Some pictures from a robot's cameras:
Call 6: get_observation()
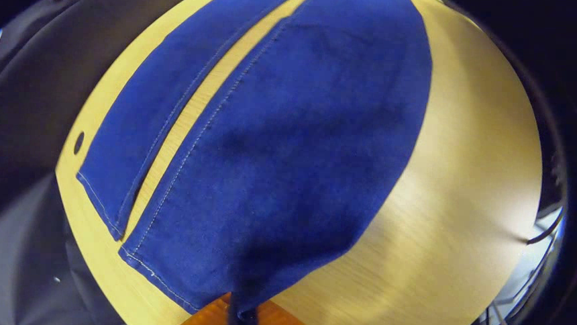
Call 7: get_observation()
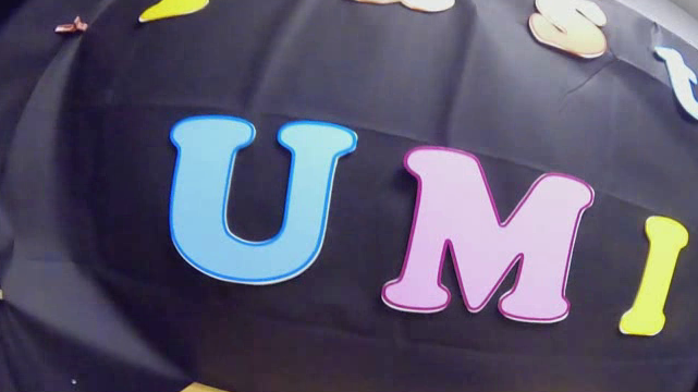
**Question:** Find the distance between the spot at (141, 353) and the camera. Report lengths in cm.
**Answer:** The camera sees the spot at (141, 353) at a depth of 56.3 centimeters.

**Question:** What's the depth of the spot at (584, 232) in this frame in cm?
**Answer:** Measured from the camera, the spot at (584, 232) is 52.0 centimeters away.

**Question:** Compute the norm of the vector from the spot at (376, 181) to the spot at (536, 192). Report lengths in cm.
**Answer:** Between the spot at (376, 181) and the spot at (536, 192), the distance is 27.6 centimeters.

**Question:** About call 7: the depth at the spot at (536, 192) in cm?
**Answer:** The photo places the spot at (536, 192) at a depth of 54.0 centimeters.

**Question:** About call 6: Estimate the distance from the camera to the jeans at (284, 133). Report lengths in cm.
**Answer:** The distance from the camera to the jeans at (284, 133) comes out to 13.7 centimeters.

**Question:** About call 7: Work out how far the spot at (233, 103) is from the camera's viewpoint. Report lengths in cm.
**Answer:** The distance from the camera to the spot at (233, 103) is 60.0 centimeters.

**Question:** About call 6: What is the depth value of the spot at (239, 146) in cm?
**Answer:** Seen from the camera, the spot at (239, 146) lies at a depth of 14.2 centimeters.

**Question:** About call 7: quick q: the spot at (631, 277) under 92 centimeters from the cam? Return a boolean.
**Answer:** True

